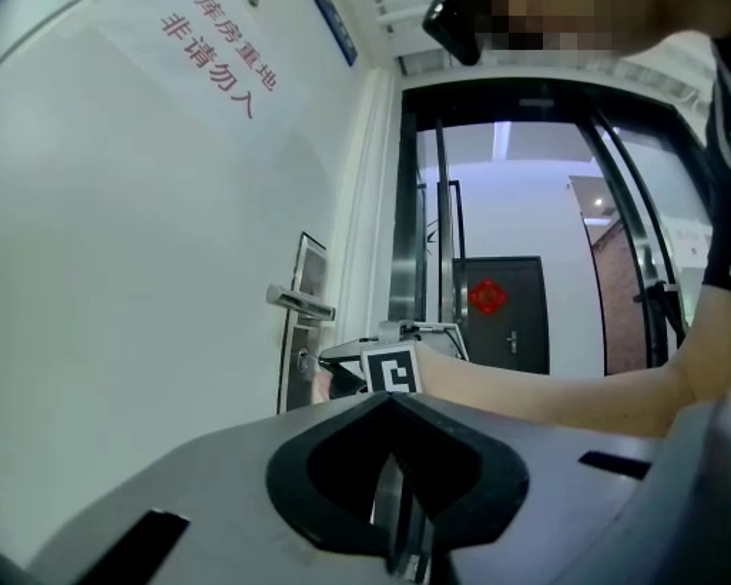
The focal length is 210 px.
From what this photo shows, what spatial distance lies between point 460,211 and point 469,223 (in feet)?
7.184

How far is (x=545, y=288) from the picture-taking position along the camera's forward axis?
2.597 metres

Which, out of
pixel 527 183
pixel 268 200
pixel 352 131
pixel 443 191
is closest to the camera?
pixel 268 200

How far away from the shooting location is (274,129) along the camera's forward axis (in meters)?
0.277

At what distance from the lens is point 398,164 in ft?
2.666

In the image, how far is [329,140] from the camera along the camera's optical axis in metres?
0.419

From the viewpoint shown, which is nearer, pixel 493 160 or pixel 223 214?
pixel 223 214

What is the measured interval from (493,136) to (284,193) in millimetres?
4285

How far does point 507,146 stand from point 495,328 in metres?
3.306

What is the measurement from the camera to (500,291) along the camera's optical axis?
2.849 metres

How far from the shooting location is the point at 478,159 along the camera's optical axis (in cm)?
336.1

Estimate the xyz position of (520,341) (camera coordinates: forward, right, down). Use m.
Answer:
(2.571, 2.188, 0.708)

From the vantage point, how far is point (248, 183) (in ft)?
0.829

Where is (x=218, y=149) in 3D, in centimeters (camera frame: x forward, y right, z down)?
(20.4, -17.8, -17.0)

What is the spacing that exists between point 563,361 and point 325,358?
11.707 ft

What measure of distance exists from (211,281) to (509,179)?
14.957ft

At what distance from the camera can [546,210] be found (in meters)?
2.815

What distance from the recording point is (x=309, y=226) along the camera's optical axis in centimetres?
37.8

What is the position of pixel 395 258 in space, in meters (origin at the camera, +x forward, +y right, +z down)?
(0.703, 0.099, -0.112)

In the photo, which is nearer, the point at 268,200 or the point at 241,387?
the point at 241,387

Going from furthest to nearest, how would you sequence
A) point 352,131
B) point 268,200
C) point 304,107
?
point 352,131 > point 304,107 > point 268,200

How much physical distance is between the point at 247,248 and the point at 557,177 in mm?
4957

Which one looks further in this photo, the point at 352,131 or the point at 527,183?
the point at 527,183
